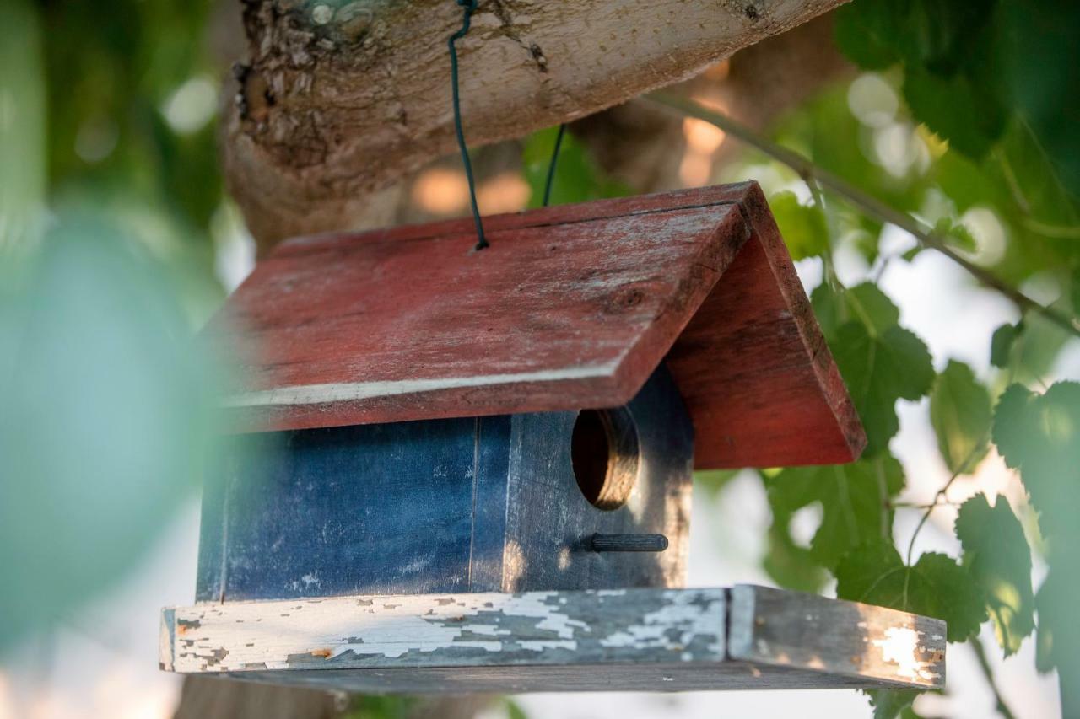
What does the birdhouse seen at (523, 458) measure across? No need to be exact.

18 centimetres

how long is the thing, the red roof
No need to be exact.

23 centimetres

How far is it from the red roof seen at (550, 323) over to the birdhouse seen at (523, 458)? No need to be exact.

6 centimetres

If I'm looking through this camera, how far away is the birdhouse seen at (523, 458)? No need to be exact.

68 centimetres

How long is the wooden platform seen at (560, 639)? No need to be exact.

27 centimetres

